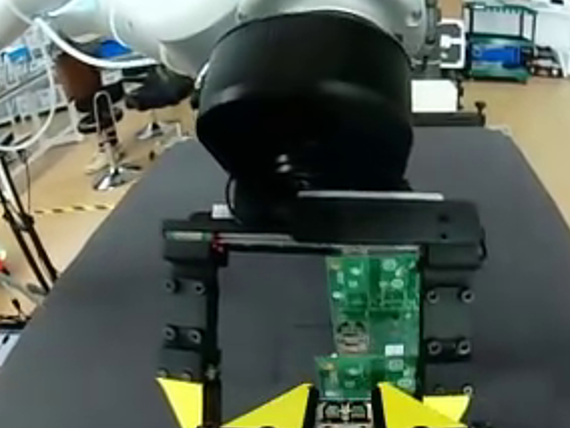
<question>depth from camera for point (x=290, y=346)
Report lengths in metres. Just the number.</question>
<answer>0.386</answer>
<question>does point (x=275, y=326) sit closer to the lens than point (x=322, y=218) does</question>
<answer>No.</answer>
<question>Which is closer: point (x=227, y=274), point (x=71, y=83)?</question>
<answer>point (x=227, y=274)</answer>
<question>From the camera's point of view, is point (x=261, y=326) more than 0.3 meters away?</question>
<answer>Yes.</answer>
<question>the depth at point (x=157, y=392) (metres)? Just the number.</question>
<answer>0.359</answer>
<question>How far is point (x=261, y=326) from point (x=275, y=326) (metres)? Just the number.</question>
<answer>0.014</answer>
